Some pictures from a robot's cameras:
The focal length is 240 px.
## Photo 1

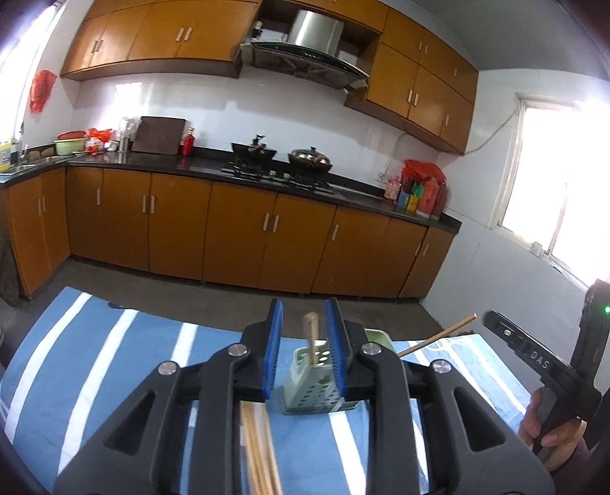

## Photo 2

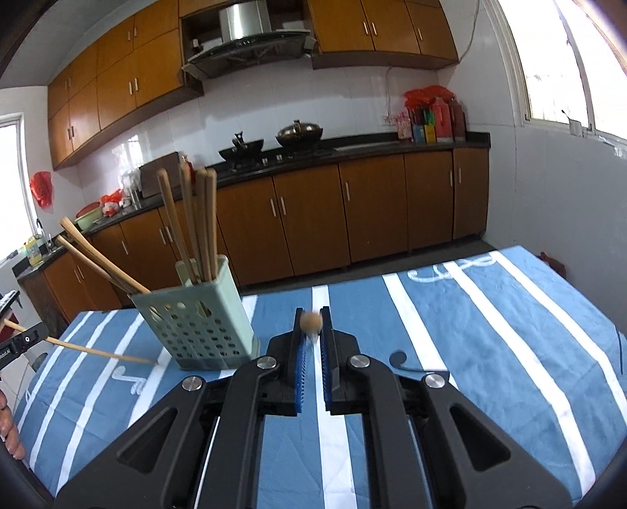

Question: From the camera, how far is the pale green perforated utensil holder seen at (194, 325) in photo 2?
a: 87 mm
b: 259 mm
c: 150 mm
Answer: b

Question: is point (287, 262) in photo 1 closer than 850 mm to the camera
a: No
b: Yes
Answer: a

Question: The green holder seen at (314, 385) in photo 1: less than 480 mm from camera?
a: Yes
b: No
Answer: a

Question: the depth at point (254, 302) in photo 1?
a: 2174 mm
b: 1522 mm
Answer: b

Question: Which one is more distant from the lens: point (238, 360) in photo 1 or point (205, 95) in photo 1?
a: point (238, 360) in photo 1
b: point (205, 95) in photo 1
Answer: b

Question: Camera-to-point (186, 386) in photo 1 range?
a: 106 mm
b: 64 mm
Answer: b

